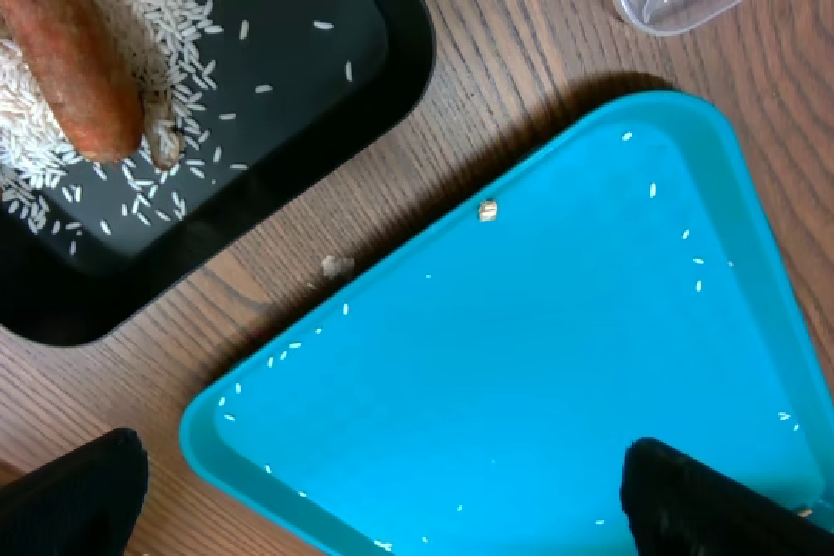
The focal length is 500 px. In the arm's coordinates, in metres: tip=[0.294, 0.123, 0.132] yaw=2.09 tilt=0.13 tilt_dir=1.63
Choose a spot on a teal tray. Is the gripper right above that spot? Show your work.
Teal tray: pixel (567, 329)
Where the gripper would land: (346, 196)
Error right in the picture ≈ 0.114 m
Error up in the picture ≈ -0.075 m
Picture right, in the arm's axes = (cos(yaw), sin(yaw)) = (cos(2.09), sin(2.09)) = (-0.496, 0.868)
Picture up, in the arm's axes = (-sin(yaw), cos(yaw)) = (-0.868, -0.496)
Move = error right * picture right + error up * picture up = 0.114 * (-0.496, 0.868) + (-0.075) * (-0.868, -0.496) = (0.009, 0.136) m
New position = tip + move = (0.294, 0.123) + (0.009, 0.136) = (0.303, 0.259) m
Distance to move = sqrt(0.009^2 + 0.136^2) = 0.136 m
Lined up (within 0.02 m)? 0.136 >= 0.02, so no
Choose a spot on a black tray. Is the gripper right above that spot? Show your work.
Black tray: pixel (56, 295)
Where the gripper would land: (346, 196)
Error right in the picture ≈ -0.121 m
Error up in the picture ≈ -0.032 m
Picture right, in the arm's axes = (cos(yaw), sin(yaw)) = (cos(2.09), sin(2.09)) = (-0.496, 0.868)
Picture up, in the arm's axes = (-sin(yaw), cos(yaw)) = (-0.868, -0.496)
Move = error right * picture right + error up * picture up = -0.121 * (-0.496, 0.868) + (-0.032) * (-0.868, -0.496) = (0.088, -0.089) m
New position = tip + move = (0.294, 0.123) + (0.088, -0.089) = (0.382, 0.034) m
Distance to move = sqrt(0.088^2 + (-0.089)^2) = 0.125 m
Lined up (within 0.02 m)? 0.125 >= 0.02, so no
